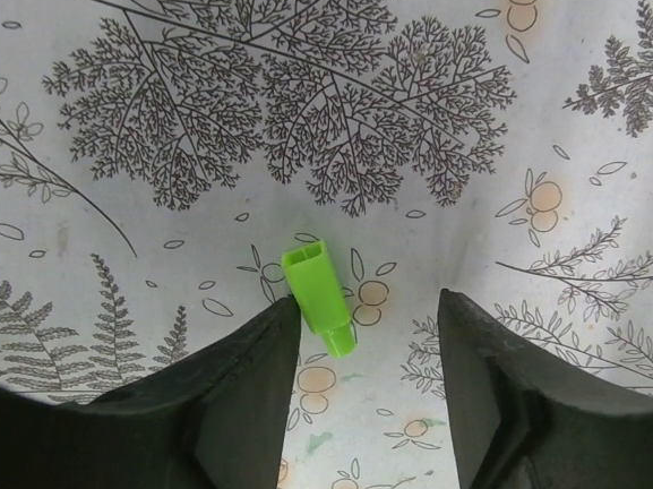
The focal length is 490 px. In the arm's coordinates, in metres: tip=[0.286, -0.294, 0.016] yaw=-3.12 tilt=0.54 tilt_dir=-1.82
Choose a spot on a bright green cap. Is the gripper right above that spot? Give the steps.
Bright green cap: at (307, 264)
Where the gripper would land: (365, 296)
Error right in the picture ≈ -0.018 m
Error up in the picture ≈ 0.014 m
Picture right, in the arm's axes = (cos(yaw), sin(yaw)) = (cos(-3.12), sin(-3.12)) = (-1.000, -0.022)
Picture up, in the arm's axes = (-sin(yaw), cos(yaw)) = (0.022, -1.000)
Move = error right * picture right + error up * picture up = -0.018 * (-1.000, -0.022) + 0.014 * (0.022, -1.000) = (0.018, -0.014) m
Goal = tip + move = (0.286, -0.294) + (0.018, -0.014) = (0.304, -0.308) m
Length of the move = sqrt(0.018^2 + (-0.014)^2) = 0.023 m
Lined up (within 0.02 m)? 0.023 >= 0.02, so no
